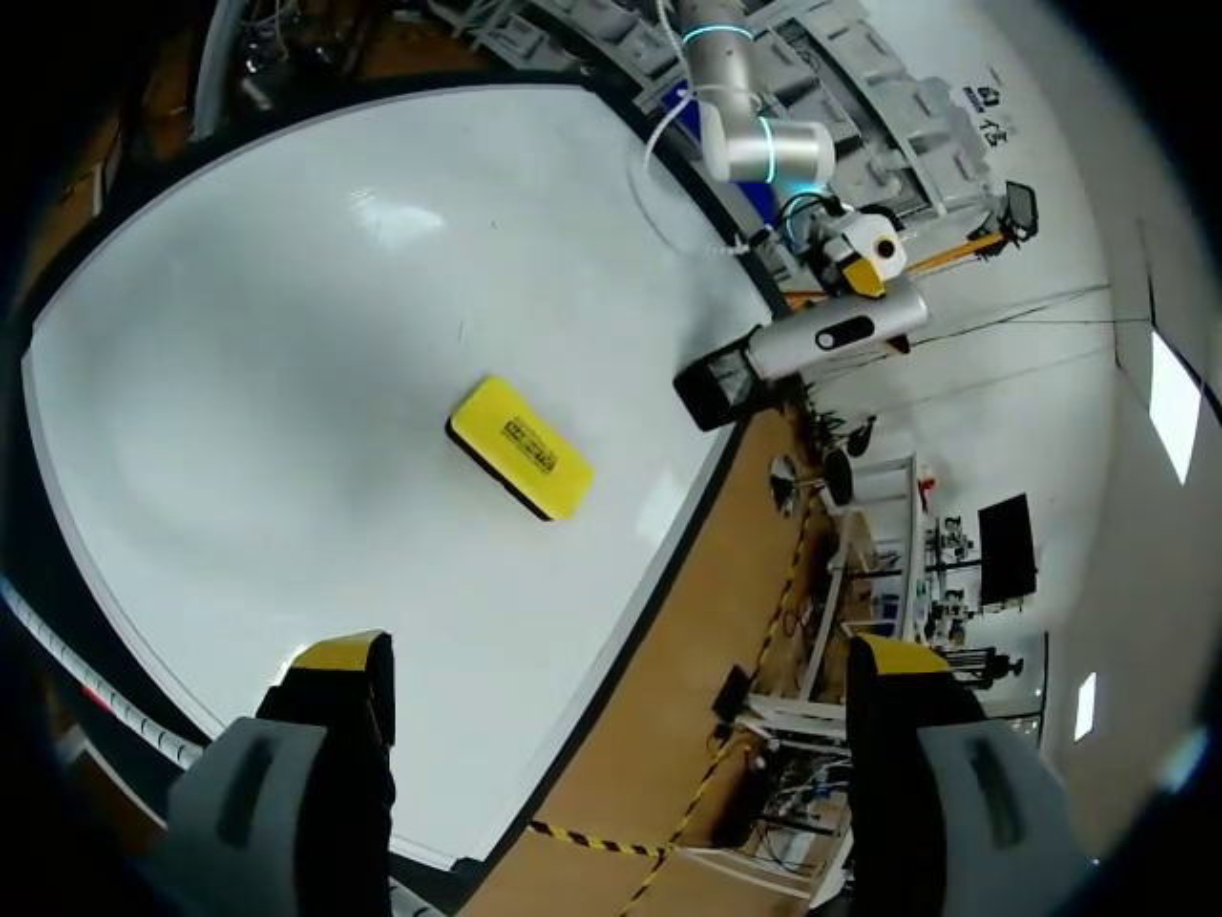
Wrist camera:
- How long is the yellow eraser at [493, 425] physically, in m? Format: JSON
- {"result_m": 0.106}
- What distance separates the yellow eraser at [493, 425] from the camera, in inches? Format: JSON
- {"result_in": 10.3}
